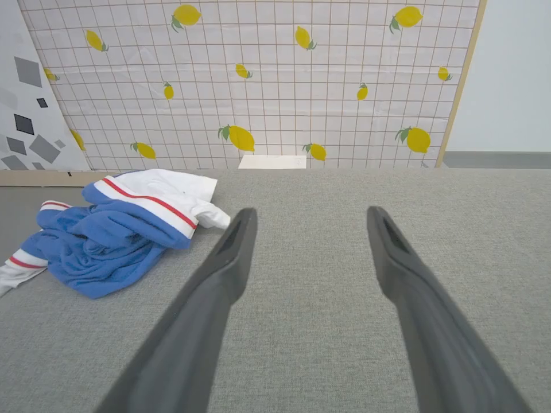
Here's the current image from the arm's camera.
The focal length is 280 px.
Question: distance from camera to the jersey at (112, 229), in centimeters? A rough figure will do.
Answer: 26 centimeters

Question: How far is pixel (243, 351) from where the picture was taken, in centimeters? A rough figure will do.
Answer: 21 centimeters

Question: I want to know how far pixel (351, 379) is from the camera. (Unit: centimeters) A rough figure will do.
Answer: 19 centimeters

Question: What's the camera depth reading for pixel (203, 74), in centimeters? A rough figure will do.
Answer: 78 centimeters

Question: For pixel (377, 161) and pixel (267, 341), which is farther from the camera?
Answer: Pixel (377, 161)

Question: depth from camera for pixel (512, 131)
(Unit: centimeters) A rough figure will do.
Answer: 94 centimeters

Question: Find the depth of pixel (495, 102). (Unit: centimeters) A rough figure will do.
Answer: 88 centimeters

